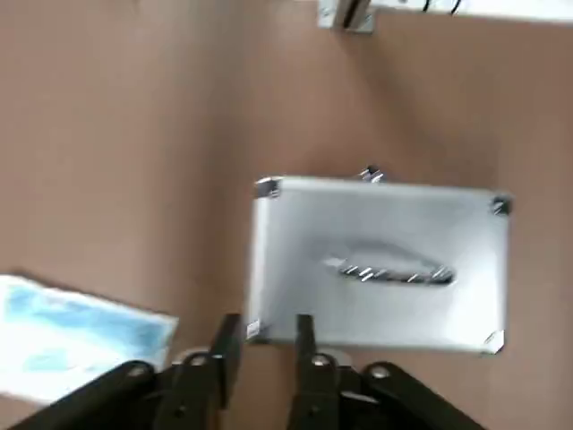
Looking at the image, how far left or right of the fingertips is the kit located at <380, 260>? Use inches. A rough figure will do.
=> 4 in to the right.
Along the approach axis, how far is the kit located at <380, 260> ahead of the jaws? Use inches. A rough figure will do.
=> Approximately 8 in.
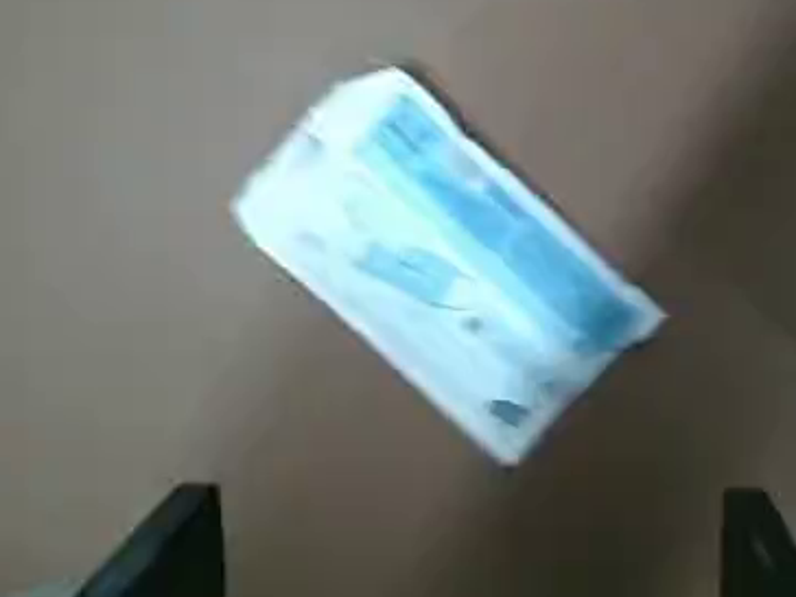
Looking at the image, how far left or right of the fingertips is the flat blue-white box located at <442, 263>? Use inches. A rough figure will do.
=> 2 in to the left.
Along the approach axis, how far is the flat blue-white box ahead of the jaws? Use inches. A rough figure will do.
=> Approximately 14 in.
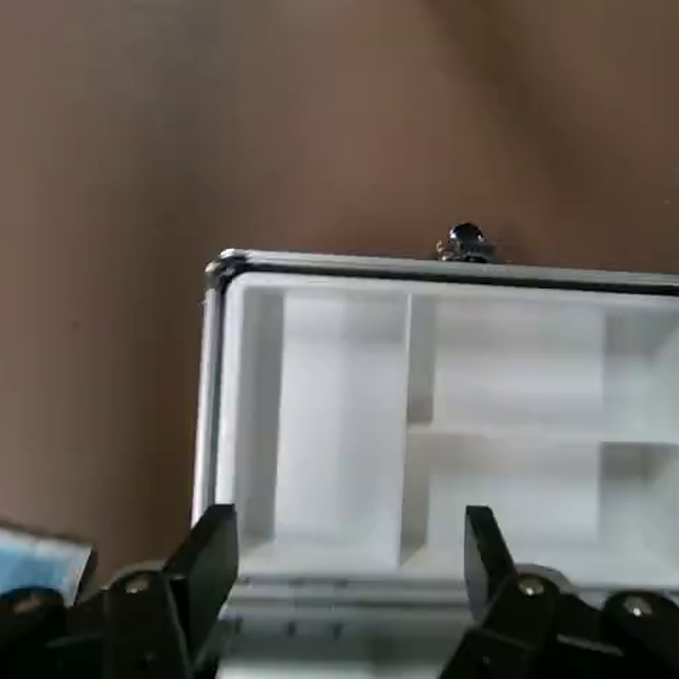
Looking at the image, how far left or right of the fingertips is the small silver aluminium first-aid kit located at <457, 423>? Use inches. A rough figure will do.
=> 2 in to the right.
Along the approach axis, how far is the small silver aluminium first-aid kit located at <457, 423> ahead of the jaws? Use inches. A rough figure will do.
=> Approximately 5 in.
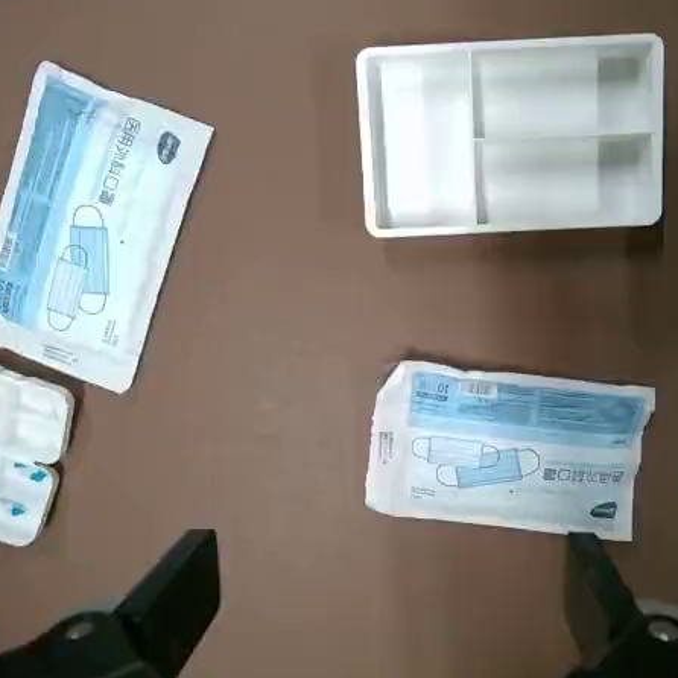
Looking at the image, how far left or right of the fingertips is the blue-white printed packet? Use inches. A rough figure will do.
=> 3 in to the right.
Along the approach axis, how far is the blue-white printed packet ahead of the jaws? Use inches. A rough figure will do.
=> Approximately 14 in.
